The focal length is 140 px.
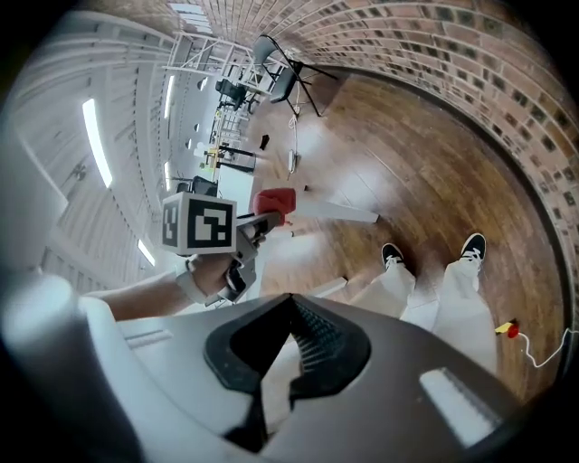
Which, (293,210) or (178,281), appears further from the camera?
(293,210)

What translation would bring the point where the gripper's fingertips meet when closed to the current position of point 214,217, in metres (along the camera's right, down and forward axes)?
(-0.078, -0.065, 0.032)

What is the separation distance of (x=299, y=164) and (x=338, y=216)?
3.450 feet

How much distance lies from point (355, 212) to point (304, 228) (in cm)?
75.1

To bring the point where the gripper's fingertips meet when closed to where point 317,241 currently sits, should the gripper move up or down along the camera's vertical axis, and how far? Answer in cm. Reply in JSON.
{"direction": "down", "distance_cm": 6.0}

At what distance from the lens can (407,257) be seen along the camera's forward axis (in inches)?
23.47

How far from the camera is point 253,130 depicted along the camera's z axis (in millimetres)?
2679

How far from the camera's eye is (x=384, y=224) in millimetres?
711

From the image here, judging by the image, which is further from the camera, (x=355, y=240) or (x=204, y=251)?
(x=355, y=240)

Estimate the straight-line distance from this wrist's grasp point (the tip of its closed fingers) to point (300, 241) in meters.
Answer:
1.240

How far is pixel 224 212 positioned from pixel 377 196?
33.67 inches

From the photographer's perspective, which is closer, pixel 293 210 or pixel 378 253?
pixel 293 210

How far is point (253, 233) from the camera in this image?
0.665ft

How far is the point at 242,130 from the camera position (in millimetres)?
3566

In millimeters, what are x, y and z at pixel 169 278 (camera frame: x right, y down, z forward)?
(-166, 68, 142)

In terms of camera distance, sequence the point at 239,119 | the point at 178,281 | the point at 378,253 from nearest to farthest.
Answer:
1. the point at 178,281
2. the point at 378,253
3. the point at 239,119

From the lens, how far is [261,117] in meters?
2.323

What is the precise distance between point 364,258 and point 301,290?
759 mm

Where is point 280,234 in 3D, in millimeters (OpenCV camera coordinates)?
(-124, 60, 1368)

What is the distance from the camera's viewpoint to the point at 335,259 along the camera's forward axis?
1.000m

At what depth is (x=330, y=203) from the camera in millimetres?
445

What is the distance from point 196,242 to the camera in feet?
0.402

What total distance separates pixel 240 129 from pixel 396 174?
505.1 cm

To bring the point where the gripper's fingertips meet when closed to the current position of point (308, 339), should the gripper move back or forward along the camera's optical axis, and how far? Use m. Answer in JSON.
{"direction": "back", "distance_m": 0.025}

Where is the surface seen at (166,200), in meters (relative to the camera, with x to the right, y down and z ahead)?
(-0.144, -0.033, 0.122)

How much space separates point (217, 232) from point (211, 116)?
6648 millimetres

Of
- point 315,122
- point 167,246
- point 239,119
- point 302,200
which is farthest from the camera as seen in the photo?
point 239,119
